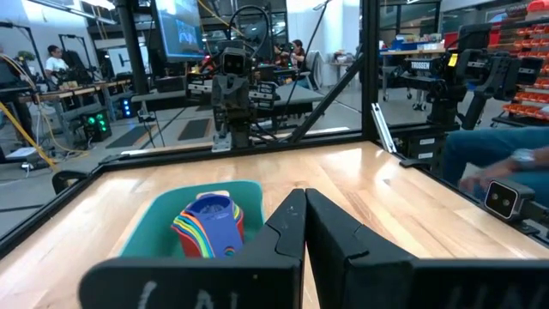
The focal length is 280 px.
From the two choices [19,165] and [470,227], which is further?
[19,165]

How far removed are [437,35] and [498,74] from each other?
16.429 feet

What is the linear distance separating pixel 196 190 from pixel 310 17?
190.79 inches

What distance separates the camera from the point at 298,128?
759mm

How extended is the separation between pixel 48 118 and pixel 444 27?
6290mm

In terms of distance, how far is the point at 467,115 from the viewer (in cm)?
76.9

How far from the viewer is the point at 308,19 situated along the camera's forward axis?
15.038ft

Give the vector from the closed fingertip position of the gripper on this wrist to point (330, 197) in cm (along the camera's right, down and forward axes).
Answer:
(8.7, 5.3, 38.8)

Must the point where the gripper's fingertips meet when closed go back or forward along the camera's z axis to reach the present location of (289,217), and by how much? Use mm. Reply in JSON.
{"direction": "back", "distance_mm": 30}

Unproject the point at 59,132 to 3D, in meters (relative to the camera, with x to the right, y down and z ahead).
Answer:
(-2.923, -0.333, 3.701)

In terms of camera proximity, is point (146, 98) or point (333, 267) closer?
point (333, 267)

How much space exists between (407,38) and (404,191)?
213.15 inches

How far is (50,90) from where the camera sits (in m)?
3.654

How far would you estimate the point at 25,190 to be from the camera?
2.706 m

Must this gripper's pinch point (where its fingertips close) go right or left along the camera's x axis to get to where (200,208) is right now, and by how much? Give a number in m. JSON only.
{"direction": "left", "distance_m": 0.108}

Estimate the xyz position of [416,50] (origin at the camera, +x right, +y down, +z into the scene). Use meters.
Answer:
(2.349, -1.798, 4.630)

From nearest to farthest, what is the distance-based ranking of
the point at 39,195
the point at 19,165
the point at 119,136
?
1. the point at 39,195
2. the point at 19,165
3. the point at 119,136

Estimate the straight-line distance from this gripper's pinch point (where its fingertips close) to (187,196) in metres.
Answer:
0.316

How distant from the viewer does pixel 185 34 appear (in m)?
1.226

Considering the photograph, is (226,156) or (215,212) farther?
(226,156)

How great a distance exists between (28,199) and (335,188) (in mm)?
3111

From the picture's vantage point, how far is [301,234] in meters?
0.070

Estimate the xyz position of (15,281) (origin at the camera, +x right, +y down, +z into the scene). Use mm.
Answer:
(-334, 159, 354)

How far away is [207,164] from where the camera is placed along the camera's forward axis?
70.9 centimetres

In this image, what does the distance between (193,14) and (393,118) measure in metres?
3.524

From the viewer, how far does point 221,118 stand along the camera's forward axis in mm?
721

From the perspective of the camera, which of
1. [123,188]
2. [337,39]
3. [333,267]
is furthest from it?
[337,39]
